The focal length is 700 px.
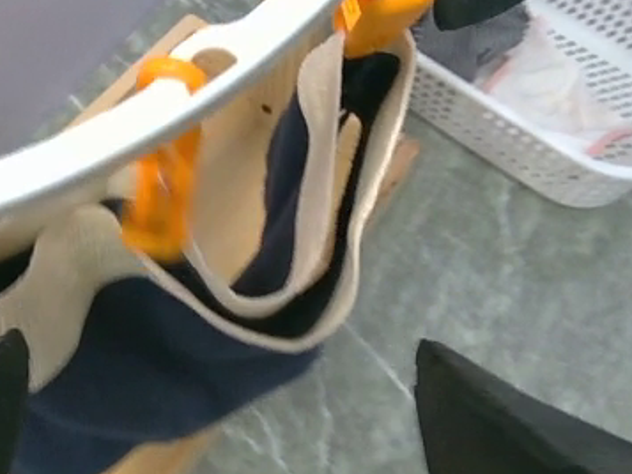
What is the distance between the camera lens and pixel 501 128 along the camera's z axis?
569 millimetres

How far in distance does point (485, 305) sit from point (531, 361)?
55 millimetres

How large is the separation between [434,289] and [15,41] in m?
0.388

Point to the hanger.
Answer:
[2,179]

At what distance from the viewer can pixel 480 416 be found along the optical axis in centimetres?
10.9

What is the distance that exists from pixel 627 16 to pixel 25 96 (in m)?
0.552

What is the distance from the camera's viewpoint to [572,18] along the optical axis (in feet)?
2.334

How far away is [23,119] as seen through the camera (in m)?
0.584

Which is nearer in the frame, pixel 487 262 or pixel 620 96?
pixel 487 262

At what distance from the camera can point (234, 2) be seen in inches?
27.67

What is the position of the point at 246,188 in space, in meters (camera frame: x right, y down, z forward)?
(-0.059, -0.041, 0.587)

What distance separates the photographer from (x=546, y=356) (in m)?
0.545

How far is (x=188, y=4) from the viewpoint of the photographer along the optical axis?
0.695 metres

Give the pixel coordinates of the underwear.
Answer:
[135,375]

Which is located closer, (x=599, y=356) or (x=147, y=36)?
(x=599, y=356)

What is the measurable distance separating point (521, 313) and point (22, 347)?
1.561 ft

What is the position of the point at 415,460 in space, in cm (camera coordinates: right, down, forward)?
(7.0, 15.9, 49.3)

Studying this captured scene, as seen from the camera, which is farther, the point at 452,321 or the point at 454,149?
the point at 454,149

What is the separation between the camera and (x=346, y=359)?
526 millimetres
